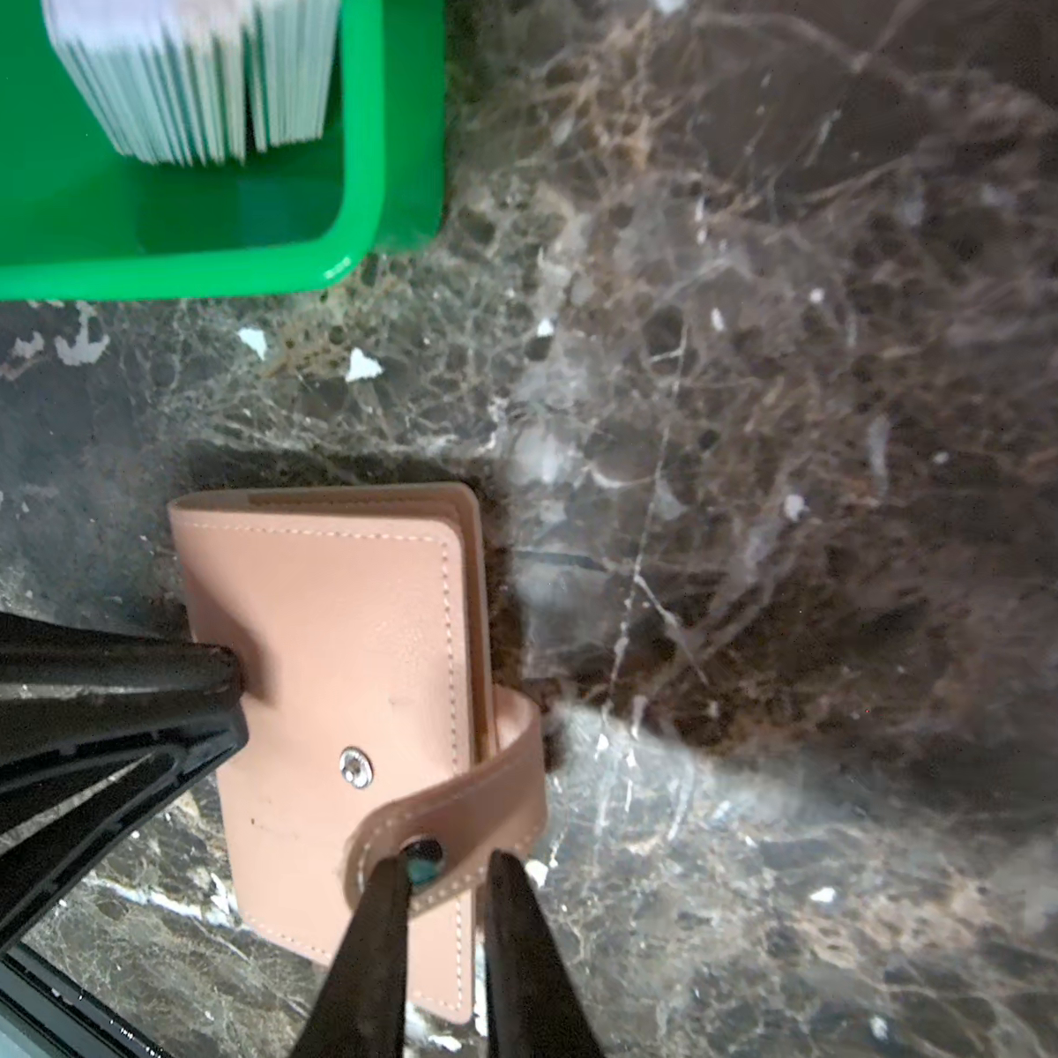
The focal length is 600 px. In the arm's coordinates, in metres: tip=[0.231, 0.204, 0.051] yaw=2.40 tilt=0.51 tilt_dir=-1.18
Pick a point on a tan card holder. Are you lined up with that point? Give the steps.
Tan card holder: at (333, 582)
Spot straight below the gripper: (439, 882)
Gap right in the picture ≈ -0.033 m
Gap up in the picture ≈ 0.036 m
Picture right, in the arm's axes = (cos(yaw), sin(yaw)) = (cos(2.40), sin(2.40)) = (-0.737, 0.675)
Picture up, in the arm's axes = (-sin(yaw), cos(yaw)) = (-0.675, -0.737)
Move = gap right × picture right + gap up × picture up = -0.033 × (-0.737, 0.675) + 0.036 × (-0.675, -0.737) = (0.000, -0.049) m
Target = tip + move = (0.231, 0.204) + (0.000, -0.049) = (0.231, 0.155) m
Distance to move = √(0.000² + (-0.049)²) = 0.049 m
Lined up (within 0.02 m)? 0.049 ≥ 0.02, so no
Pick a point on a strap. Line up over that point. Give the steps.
Strap: at (480, 813)
Spot straight below the gripper: (439, 882)
Gap right in the picture ≈ 0.004 m
Gap up in the picture ≈ 0.008 m
Picture right, in the arm's axes = (cos(yaw), sin(yaw)) = (cos(2.40), sin(2.40)) = (-0.737, 0.675)
Picture up, in the arm's axes = (-sin(yaw), cos(yaw)) = (-0.675, -0.737)
Move = gap right × picture right + gap up × picture up = 0.004 × (-0.737, 0.675) + 0.008 × (-0.675, -0.737) = (-0.008, -0.003) m
Target = tip + move = (0.231, 0.204) + (-0.008, -0.003) = (0.223, 0.201) m
Distance to move = √((-0.008)² + (-0.003)²) = 0.009 m
Lined up already (within 0.02 m)? 0.009 < 0.02, so yes
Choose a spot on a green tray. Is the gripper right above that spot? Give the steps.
Green tray: at (45, 218)
Spot straight below the gripper: (439, 882)
Gap right in the picture ≈ -0.094 m
Gap up in the picture ≈ 0.102 m
Picture right, in the arm's axes = (cos(yaw), sin(yaw)) = (cos(2.40), sin(2.40)) = (-0.737, 0.675)
Picture up, in the arm's axes = (-sin(yaw), cos(yaw)) = (-0.675, -0.737)
Move = gap right × picture right + gap up × picture up = -0.094 × (-0.737, 0.675) + 0.102 × (-0.675, -0.737) = (0.000, -0.139) m
Target = tip + move = (0.231, 0.204) + (0.000, -0.139) = (0.231, 0.065) m
Distance to move = √(0.000² + (-0.139)²) = 0.139 m
Lined up (within 0.02 m)? 0.139 ≥ 0.02, so no
